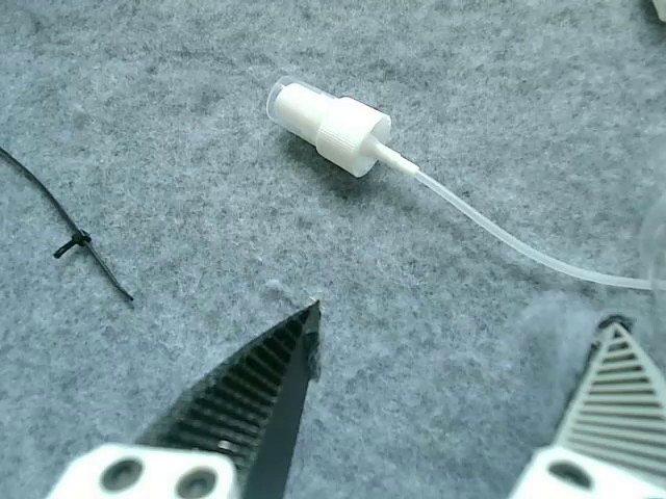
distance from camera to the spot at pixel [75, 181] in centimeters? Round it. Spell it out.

nineteen centimetres

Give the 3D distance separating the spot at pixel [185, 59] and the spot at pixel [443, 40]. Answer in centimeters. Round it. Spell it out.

ten centimetres

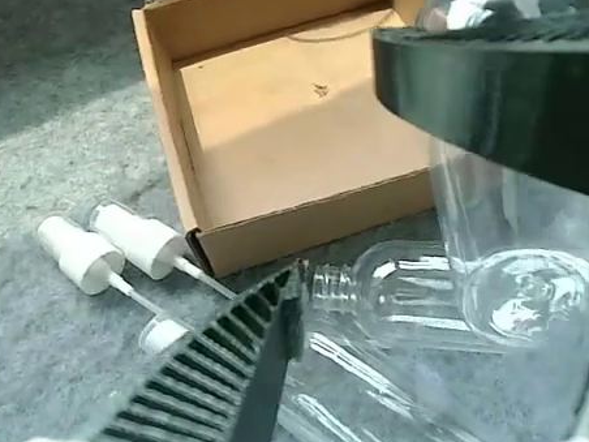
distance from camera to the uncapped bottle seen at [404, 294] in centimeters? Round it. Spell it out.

twenty-five centimetres

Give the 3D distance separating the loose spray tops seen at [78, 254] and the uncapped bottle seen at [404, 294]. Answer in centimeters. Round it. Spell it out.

fourteen centimetres

